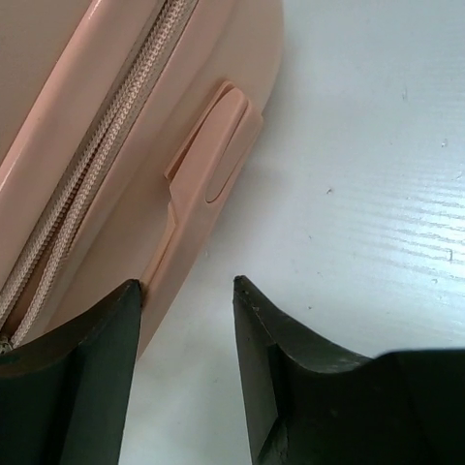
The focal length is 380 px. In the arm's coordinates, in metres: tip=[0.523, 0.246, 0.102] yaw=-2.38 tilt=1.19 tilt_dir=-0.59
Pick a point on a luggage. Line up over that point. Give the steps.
Luggage: at (70, 149)
Where the gripper would land: (187, 284)
Gap right in the image ~ 0.000 m
Gap up in the image ~ 0.030 m
Image right, in the arm's axes = (cos(yaw), sin(yaw)) = (cos(-2.38), sin(-2.38)) = (-0.724, -0.690)
Image up, in the arm's axes = (-sin(yaw), cos(yaw)) = (0.690, -0.724)
Move = gap right * image right + gap up * image up = 0.000 * (-0.724, -0.690) + 0.030 * (0.690, -0.724) = (0.021, -0.022) m
Target = tip + move = (0.523, 0.246) + (0.021, -0.022) = (0.544, 0.224) m
Distance to move = sqrt(0.021**2 + (-0.022)**2) = 0.030 m
Lined up before the move (within 0.02 m)? 0.030 >= 0.02, so no
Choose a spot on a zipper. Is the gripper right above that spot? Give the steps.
Zipper: at (46, 249)
Where the gripper would land: (187, 284)
Gap right in the image ~ -0.017 m
Gap up in the image ~ 0.007 m
Image right, in the arm's axes = (cos(yaw), sin(yaw)) = (cos(-2.38), sin(-2.38)) = (-0.724, -0.690)
Image up, in the arm's axes = (-sin(yaw), cos(yaw)) = (0.690, -0.724)
Move = gap right * image right + gap up * image up = -0.017 * (-0.724, -0.690) + 0.007 * (0.690, -0.724) = (0.017, 0.007) m
Target = tip + move = (0.523, 0.246) + (0.017, 0.007) = (0.540, 0.253) m
Distance to move = sqrt(0.017**2 + 0.007**2) = 0.018 m
Lined up (within 0.02 m)? 0.018 < 0.02, so yes
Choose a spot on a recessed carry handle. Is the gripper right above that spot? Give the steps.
Recessed carry handle: at (201, 173)
Where the gripper would land: (187, 284)
Gap right in the image ~ 0.016 m
Gap up in the image ~ 0.037 m
Image right, in the arm's axes = (cos(yaw), sin(yaw)) = (cos(-2.38), sin(-2.38)) = (-0.724, -0.690)
Image up, in the arm's axes = (-sin(yaw), cos(yaw)) = (0.690, -0.724)
Move = gap right * image right + gap up * image up = 0.016 * (-0.724, -0.690) + 0.037 * (0.690, -0.724) = (0.014, -0.038) m
Target = tip + move = (0.523, 0.246) + (0.014, -0.038) = (0.537, 0.208) m
Distance to move = sqrt(0.014**2 + (-0.038)**2) = 0.040 m
Lined up (within 0.02 m)? 0.040 >= 0.02, so no
